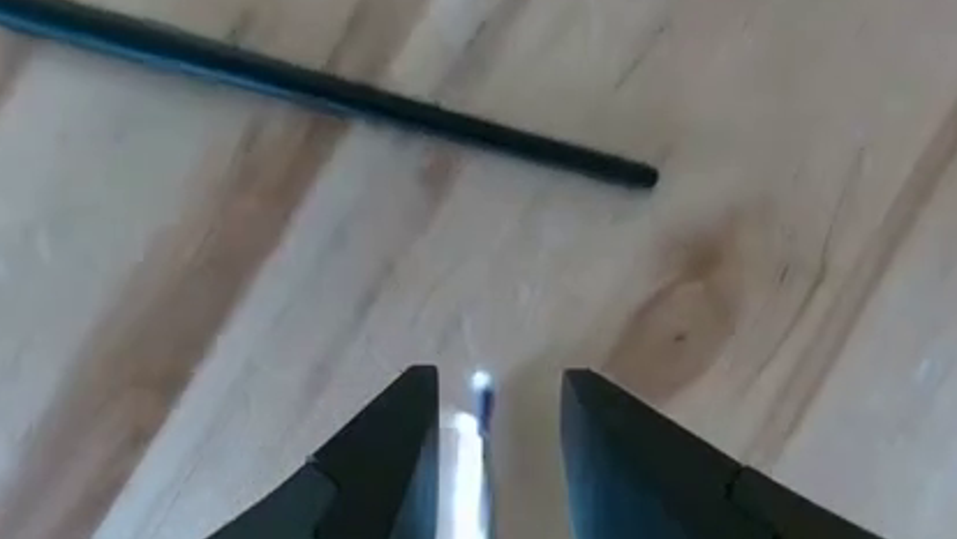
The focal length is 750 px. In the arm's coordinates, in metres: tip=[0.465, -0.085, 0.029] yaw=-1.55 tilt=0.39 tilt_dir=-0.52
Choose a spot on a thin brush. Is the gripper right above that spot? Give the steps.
Thin brush: at (472, 486)
Going straight down, the gripper lands at: (487, 393)
Error right in the image ≈ -0.001 m
Error up in the image ≈ -0.016 m
Image right, in the arm's axes = (cos(yaw), sin(yaw)) = (cos(-1.55), sin(-1.55)) = (0.021, -1.000)
Image up, in the arm's axes = (-sin(yaw), cos(yaw)) = (1.000, 0.021)
Move = error right · image right + error up · image up = -0.001 · (0.021, -1.000) + (-0.016) · (1.000, 0.021) = (-0.016, 0.001) m
Goal = tip + move = (0.465, -0.085) + (-0.016, 0.001) = (0.449, -0.084) m
Distance to move = √((-0.016)² + 0.001²) = 0.016 m
Lined up (within 0.02 m)? 0.016 < 0.02, so yes
